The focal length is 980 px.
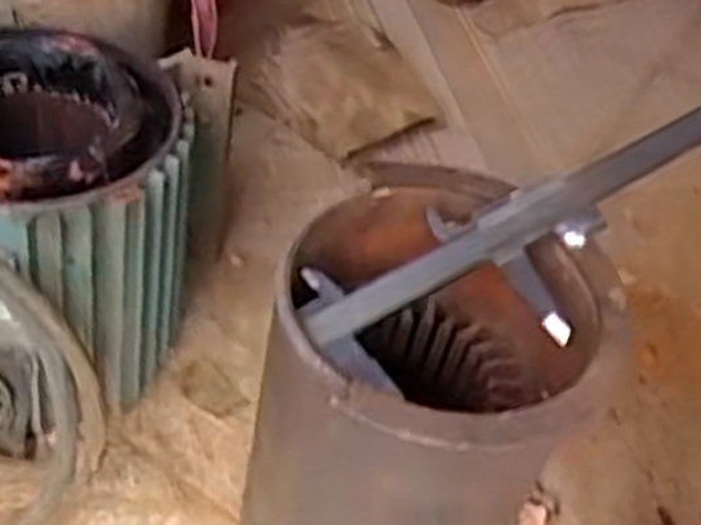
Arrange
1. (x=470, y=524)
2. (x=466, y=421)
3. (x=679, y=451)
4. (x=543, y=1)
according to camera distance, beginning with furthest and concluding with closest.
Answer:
(x=543, y=1), (x=679, y=451), (x=470, y=524), (x=466, y=421)

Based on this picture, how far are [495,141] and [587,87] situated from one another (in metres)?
0.140

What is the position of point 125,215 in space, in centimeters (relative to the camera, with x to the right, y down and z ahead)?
(-10.4, -2.1, 44.2)

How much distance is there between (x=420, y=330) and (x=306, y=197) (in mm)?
269

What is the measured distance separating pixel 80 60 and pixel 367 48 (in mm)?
362

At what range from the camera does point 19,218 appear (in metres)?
0.418

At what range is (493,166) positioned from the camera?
0.787 metres

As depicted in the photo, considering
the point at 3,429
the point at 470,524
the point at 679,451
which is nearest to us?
the point at 470,524

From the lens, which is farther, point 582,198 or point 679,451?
point 679,451

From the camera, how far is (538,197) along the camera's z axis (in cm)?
41.9

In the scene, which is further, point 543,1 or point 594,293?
point 543,1

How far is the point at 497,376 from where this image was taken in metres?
0.430

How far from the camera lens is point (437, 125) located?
76.2cm

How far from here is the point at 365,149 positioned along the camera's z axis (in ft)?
2.381

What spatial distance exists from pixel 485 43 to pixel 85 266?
1.818ft

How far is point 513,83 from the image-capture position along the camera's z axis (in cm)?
85.6

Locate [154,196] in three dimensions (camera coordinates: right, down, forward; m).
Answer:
(-0.092, -0.031, 0.452)

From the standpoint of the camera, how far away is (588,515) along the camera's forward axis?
0.545m

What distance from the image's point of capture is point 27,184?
43.1cm

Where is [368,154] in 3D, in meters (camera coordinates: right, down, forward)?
(0.013, -0.081, 0.732)

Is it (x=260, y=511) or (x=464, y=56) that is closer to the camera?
(x=260, y=511)

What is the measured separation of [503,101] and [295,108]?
18.3 cm

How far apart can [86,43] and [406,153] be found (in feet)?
1.026
